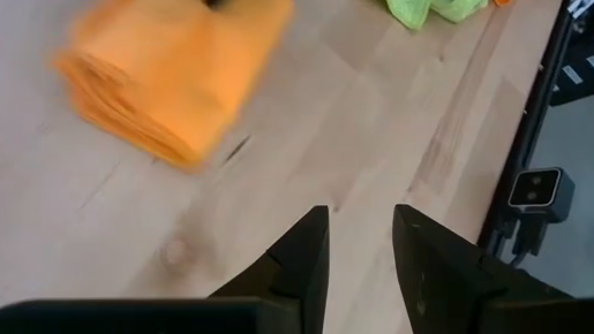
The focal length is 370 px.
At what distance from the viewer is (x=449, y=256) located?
7.0 centimetres

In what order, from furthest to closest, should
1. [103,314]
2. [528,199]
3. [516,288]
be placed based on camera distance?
[528,199]
[516,288]
[103,314]

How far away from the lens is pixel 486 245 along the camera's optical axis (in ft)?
1.142

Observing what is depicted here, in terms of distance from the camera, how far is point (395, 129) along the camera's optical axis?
330 mm

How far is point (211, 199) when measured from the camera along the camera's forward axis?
25.6 cm

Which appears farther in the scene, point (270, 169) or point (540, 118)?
point (540, 118)

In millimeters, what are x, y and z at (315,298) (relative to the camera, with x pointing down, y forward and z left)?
(27, 76, -4)

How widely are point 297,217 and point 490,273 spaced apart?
0.715 ft

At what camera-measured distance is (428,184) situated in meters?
0.335

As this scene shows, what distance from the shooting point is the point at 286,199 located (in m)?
0.277

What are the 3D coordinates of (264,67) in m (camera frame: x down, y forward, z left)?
(-0.077, 0.289, 0.025)

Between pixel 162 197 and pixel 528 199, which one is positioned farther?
pixel 528 199

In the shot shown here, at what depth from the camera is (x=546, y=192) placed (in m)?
0.327

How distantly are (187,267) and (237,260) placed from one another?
3.2cm

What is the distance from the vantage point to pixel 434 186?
338mm

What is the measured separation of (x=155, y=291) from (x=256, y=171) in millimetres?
101

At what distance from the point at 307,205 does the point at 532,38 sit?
0.382m

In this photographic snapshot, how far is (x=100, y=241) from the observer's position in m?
0.226

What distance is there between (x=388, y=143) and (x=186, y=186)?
0.173 m

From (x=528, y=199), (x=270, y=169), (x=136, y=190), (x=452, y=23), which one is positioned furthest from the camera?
(x=452, y=23)

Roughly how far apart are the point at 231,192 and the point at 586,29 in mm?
691

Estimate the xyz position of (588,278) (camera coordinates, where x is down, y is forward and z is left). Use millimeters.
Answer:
(539, 1705, -1408)

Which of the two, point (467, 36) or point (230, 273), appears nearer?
point (230, 273)
